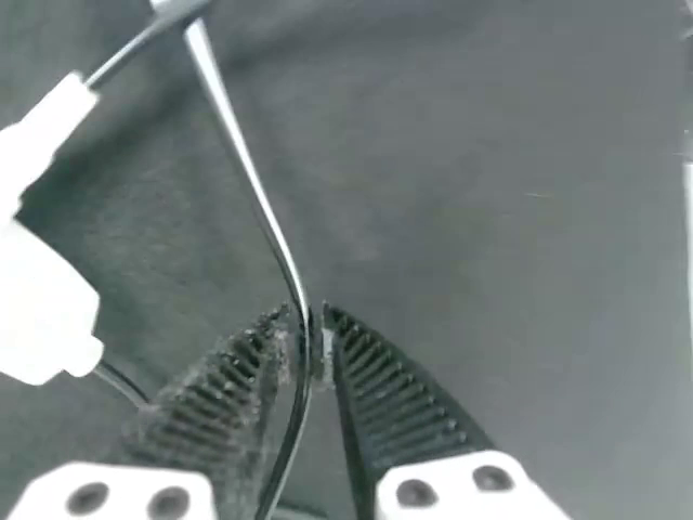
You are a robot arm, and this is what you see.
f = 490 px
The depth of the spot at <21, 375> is 5 in.
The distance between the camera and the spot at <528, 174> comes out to 8 in.
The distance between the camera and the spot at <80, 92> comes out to 5 in.
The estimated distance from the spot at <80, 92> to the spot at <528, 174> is 6 in.
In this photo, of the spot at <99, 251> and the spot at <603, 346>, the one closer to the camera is the spot at <99, 251>.
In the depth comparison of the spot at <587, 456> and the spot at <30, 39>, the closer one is the spot at <30, 39>.
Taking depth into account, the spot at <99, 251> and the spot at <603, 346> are 9 in apart.
